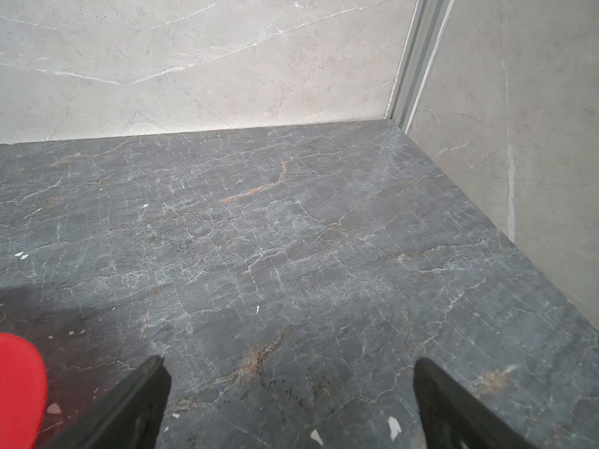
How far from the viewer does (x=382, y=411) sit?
0.162m

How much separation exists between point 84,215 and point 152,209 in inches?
2.70

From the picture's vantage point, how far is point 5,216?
0.260 m

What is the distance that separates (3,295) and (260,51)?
1.203 feet

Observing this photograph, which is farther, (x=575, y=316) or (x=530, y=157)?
(x=530, y=157)

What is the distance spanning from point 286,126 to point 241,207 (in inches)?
7.71

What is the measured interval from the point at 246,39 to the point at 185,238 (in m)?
0.266

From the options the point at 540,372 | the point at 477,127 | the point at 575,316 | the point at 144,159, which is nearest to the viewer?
the point at 540,372

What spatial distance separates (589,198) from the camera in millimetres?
225

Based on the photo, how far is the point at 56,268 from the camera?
0.221 meters

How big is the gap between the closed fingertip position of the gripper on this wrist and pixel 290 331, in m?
0.102

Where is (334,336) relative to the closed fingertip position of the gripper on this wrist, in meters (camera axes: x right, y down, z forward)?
(0.029, 0.030, 0.097)

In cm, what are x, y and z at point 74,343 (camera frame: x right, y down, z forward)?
(-16.1, 8.0, 17.9)

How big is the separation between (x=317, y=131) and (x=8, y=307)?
0.393 m

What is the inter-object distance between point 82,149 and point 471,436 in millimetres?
479

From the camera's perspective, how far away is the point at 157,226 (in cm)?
25.9

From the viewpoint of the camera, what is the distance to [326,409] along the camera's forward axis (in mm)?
162

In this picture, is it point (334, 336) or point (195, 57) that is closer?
point (334, 336)

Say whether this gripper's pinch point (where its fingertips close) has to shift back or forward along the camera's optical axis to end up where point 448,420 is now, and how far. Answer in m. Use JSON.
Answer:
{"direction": "back", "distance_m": 0.020}

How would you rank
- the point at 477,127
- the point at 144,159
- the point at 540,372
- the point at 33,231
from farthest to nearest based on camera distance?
1. the point at 144,159
2. the point at 477,127
3. the point at 33,231
4. the point at 540,372

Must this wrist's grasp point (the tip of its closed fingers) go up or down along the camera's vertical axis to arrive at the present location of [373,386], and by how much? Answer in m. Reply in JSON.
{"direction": "down", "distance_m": 0.052}

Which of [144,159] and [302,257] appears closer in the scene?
[302,257]

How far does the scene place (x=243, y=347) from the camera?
0.184 meters

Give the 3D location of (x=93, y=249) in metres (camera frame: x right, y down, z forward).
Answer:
(-0.195, 0.022, 0.237)

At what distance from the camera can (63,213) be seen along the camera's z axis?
0.874ft

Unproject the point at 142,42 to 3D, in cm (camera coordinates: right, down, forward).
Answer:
(-20.3, -22.1, 32.2)

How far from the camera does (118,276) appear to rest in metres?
0.219
